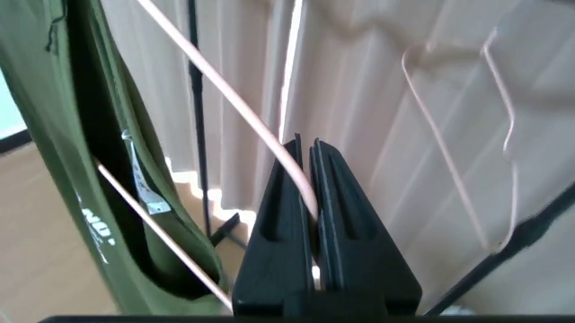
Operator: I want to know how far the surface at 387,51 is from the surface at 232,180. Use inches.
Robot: 28.6 in
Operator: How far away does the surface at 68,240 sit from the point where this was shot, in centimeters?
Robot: 118.0 cm
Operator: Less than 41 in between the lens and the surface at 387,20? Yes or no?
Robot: Yes
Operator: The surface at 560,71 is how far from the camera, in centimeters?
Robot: 46.3 cm
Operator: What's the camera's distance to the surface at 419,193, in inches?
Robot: 29.3 in
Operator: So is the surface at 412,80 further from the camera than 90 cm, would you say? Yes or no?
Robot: No
